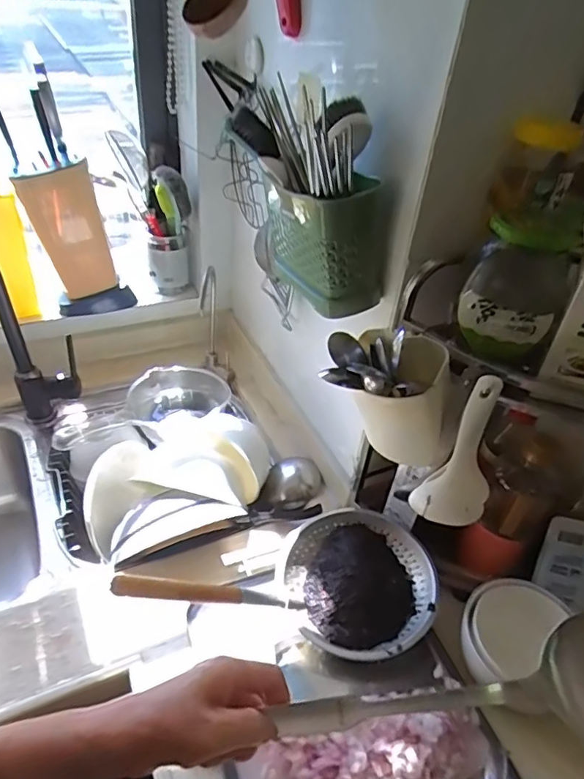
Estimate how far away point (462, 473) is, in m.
0.49
